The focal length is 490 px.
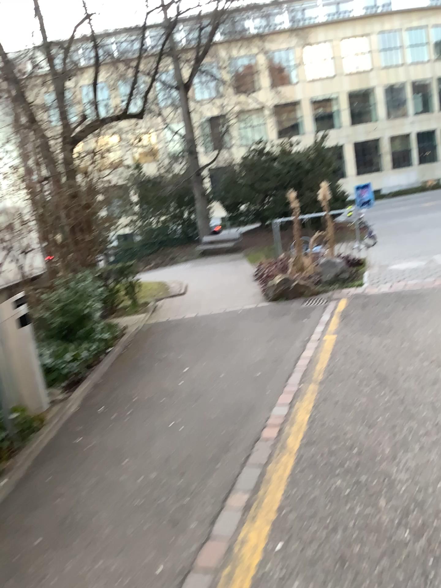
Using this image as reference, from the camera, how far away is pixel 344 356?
4652mm

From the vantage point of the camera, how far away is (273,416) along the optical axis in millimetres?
3607

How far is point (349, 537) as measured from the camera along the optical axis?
2158mm

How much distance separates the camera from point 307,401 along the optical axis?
3.75 metres

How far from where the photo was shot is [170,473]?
300 cm

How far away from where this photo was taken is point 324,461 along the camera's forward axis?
9.34 ft

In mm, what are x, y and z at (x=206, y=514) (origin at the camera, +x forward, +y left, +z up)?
(2529, 66, -1179)

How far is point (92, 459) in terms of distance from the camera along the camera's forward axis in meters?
3.33

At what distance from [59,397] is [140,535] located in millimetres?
2288

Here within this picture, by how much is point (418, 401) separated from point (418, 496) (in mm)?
1154

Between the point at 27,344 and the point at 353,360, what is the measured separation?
2.90 metres

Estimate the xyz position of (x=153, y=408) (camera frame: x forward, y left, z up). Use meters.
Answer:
(4.11, 0.55, -1.02)

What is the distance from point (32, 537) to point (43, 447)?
1130 mm

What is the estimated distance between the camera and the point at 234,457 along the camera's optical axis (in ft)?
10.1

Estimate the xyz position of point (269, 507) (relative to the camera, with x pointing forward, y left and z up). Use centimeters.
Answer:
(249, -25, -113)

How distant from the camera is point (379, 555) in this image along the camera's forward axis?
2018 mm
